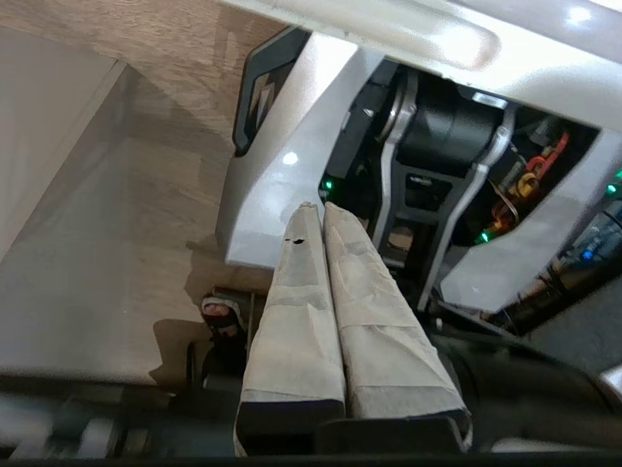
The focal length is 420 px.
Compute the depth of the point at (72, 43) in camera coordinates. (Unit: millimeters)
731 mm
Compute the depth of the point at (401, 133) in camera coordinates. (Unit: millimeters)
632 mm
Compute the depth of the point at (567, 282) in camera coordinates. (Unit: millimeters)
1180 mm
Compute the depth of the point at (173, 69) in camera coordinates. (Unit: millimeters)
774 mm
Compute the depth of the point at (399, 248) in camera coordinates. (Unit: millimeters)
748 mm
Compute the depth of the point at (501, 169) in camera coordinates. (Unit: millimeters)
683 mm
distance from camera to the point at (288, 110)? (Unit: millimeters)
578 mm
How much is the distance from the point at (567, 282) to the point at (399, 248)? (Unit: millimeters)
701 mm
